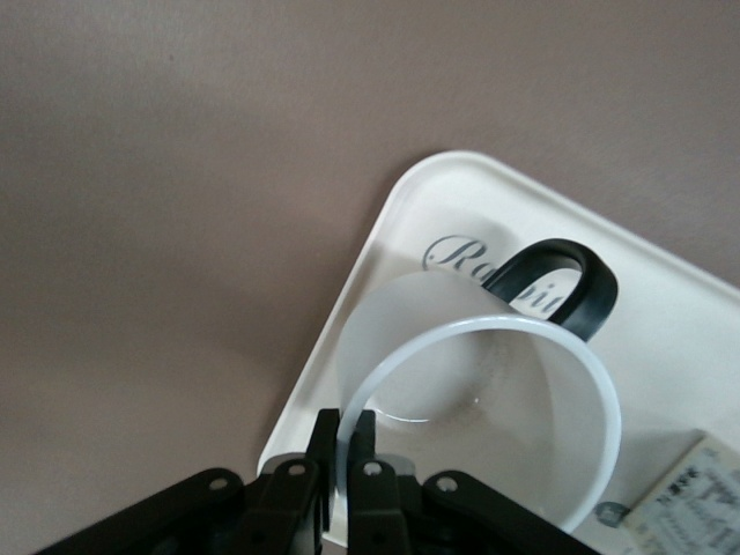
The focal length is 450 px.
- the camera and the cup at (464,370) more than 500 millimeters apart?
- No
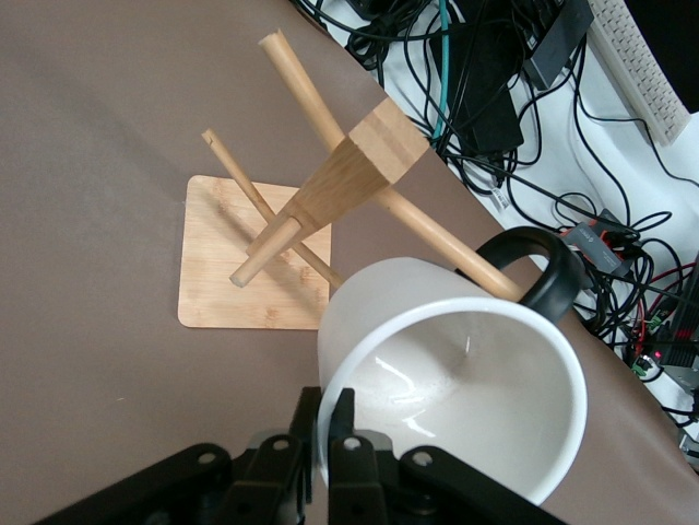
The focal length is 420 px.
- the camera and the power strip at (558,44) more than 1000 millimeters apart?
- No
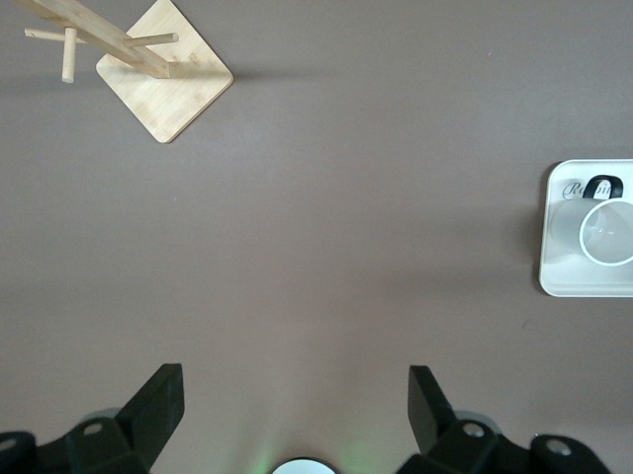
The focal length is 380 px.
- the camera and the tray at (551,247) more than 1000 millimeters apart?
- No
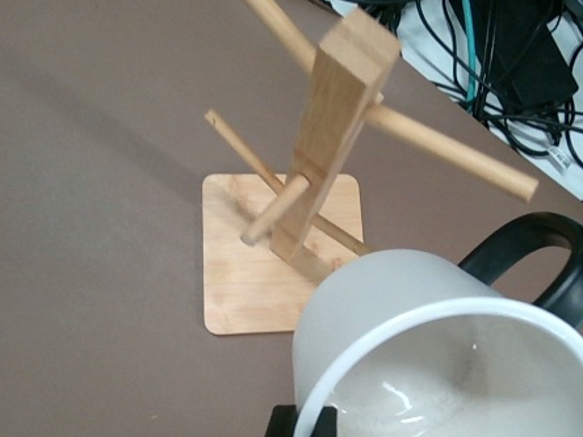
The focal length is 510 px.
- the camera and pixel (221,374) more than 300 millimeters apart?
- Yes
